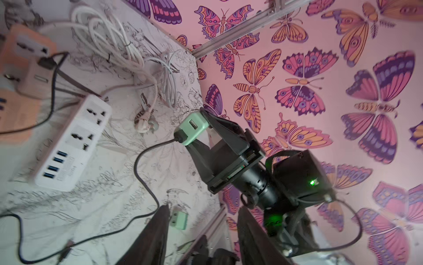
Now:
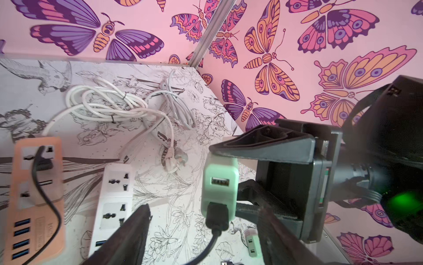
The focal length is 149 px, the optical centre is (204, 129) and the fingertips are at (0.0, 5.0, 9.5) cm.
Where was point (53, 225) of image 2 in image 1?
[27, 117]
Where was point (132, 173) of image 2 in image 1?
[109, 114]
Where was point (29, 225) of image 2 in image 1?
[3, 105]
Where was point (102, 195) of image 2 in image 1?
[77, 117]
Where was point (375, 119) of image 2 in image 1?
[285, 163]
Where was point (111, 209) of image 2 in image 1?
[80, 132]
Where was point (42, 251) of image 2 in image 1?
[9, 134]
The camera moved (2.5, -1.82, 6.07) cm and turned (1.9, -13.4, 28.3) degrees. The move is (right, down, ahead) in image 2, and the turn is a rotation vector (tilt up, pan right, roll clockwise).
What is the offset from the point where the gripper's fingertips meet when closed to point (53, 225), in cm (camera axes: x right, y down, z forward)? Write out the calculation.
In image 1: (27, 117)
Lens distortion: small
Without the rotation = (27, 117) rotated by (-1.9, 13.4, -28.3) degrees = (105, 185)
Shift in x = 105 - 53 = 52 px
Pixels from centre = 105 - 204 = -99 px
Depth = (focal length * move right - pixels from centre * move ahead) / shift = (149 * 2.5 - (-99) * 6.07) / 52 = (372.5 - (-600.93)) / 52 = 973.43 / 52 = 18.7 cm
Right of the camera ≈ -19.1 cm
Down from the camera ≈ 11.3 cm
From the fingertips = (right, down, depth) - fingertips = (-19.1, 11.3, 18.7) - (0.0, 5.0, 9.5) = (-19.1, 6.3, 9.2) cm
Would closing now pinch that exact spot? no
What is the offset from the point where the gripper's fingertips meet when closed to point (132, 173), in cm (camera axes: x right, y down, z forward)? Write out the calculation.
In image 1: (109, 114)
Lens distortion: small
Without the rotation = (109, 114) rotated by (-1.9, 13.4, -28.3) degrees = (156, 154)
Shift in x = 156 - 132 = 24 px
Pixels from centre = 156 - 204 = -48 px
Depth = (focal length * move right - pixels from centre * move ahead) / shift = (149 * 2.5 - (-48) * 6.07) / 24 = (372.5 - (-291.36)) / 24 = 663.86 / 24 = 27.7 cm
Right of the camera ≈ -13.3 cm
Down from the camera ≈ 7.5 cm
From the fingertips = (right, down, depth) - fingertips = (-13.3, 7.5, 27.7) - (0.0, 5.0, 9.5) = (-13.3, 2.5, 18.2) cm
Would closing now pinch that exact spot? no
